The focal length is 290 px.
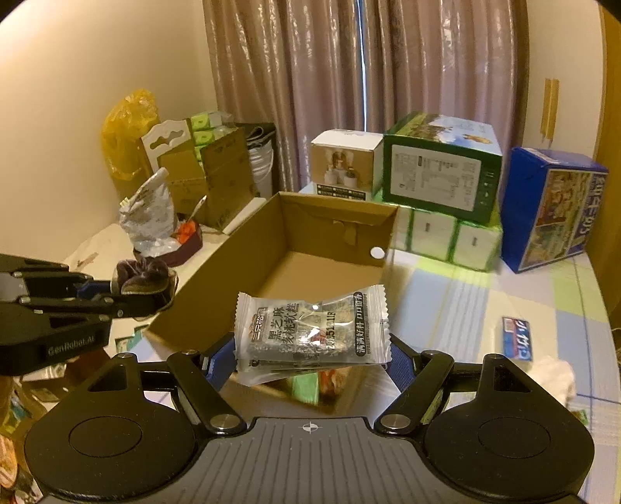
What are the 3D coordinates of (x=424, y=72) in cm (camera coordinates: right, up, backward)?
(54.9, 93.8, -108.1)

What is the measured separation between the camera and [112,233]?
1317mm

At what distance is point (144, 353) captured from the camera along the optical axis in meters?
0.394

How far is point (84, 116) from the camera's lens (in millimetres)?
1013

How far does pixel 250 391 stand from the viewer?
0.220m

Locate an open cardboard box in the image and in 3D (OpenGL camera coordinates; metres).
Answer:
(233, 252), at (-0.109, 0.021, -0.405)

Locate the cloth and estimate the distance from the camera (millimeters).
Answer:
(144, 277), 194 millimeters

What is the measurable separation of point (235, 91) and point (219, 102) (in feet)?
0.439

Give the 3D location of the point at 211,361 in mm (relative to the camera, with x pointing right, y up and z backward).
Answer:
(-36, -35, -99)

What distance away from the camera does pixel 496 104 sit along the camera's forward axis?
1.007 meters

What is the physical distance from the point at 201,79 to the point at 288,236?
1770mm

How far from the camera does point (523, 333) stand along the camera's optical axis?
327 millimetres

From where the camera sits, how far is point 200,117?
1.258m

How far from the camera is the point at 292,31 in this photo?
1172 mm

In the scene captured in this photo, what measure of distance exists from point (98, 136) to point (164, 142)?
1.376 feet

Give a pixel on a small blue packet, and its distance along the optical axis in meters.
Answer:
(518,339), 0.321 meters

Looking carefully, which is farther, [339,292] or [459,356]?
[339,292]

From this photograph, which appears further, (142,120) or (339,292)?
(142,120)

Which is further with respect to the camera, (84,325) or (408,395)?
(84,325)

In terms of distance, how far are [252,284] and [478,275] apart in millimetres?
405
